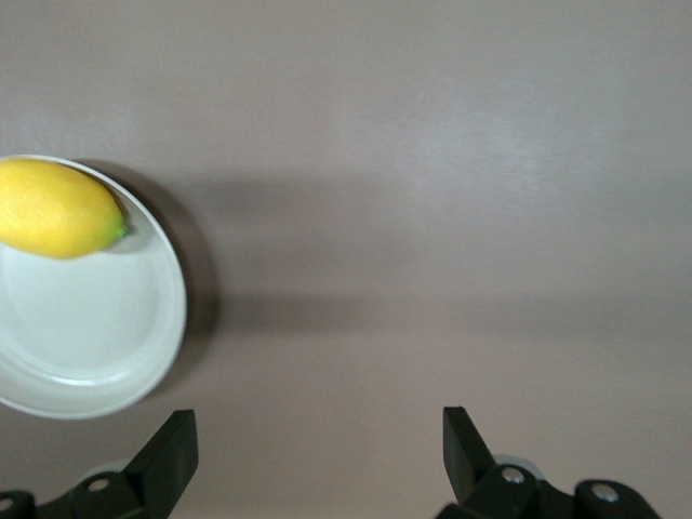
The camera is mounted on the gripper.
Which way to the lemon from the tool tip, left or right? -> left
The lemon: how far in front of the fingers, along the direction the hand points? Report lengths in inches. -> around 4.5 inches
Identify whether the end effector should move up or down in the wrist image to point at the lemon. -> up
